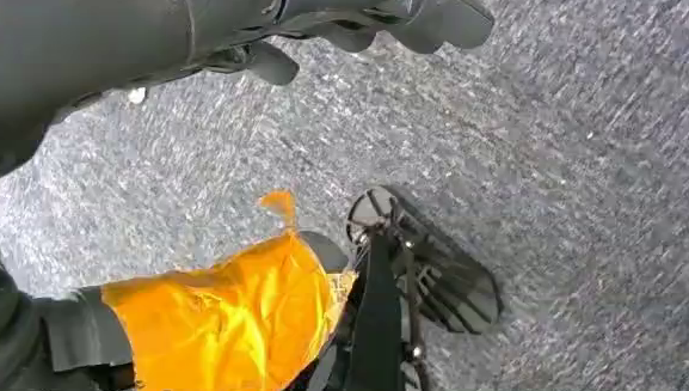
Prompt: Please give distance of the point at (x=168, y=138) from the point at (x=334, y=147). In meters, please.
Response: About 0.355m, straight-line.

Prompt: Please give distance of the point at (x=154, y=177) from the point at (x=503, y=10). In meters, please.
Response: About 0.678m, straight-line.

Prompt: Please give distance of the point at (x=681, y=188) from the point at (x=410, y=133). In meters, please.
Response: About 0.315m, straight-line.

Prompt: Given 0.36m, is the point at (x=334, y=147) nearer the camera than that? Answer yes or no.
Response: No

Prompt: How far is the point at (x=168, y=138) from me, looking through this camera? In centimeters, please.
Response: Depth: 92.4cm.

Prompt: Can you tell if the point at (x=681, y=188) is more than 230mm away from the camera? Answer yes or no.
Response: Yes

